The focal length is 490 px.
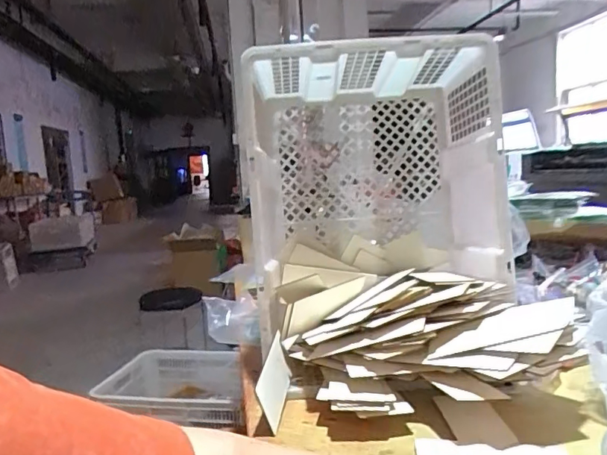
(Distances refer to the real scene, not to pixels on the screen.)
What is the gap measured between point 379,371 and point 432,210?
36.9 centimetres

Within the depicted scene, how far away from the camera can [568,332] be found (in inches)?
21.08

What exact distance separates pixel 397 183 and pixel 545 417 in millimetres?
420

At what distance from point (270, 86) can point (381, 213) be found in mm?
286

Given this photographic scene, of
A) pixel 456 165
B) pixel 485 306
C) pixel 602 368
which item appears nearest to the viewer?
pixel 602 368

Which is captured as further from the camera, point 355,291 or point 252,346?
point 252,346

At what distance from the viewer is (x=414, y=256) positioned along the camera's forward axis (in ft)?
2.667

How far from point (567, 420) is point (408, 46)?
1.702 ft

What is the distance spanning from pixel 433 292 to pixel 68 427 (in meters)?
0.490

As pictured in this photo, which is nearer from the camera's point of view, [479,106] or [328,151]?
[479,106]

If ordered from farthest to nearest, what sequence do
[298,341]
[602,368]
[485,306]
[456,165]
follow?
[456,165] > [298,341] > [485,306] > [602,368]

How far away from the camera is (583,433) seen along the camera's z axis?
1.787ft

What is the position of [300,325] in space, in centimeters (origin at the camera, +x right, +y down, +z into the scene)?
(-0.4, 14.0, 69.1)

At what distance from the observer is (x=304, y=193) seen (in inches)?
32.95

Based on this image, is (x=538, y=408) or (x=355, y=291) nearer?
(x=538, y=408)

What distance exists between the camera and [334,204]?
831mm

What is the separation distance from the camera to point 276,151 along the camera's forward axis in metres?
0.861

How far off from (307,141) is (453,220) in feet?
0.934

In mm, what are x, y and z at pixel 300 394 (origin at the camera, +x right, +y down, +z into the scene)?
(-4, 225, 653)

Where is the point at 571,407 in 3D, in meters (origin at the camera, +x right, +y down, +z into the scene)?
(0.328, 0.220, 0.594)

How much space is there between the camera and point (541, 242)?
120.6 centimetres

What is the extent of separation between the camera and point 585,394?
0.633 m

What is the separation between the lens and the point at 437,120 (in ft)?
2.779
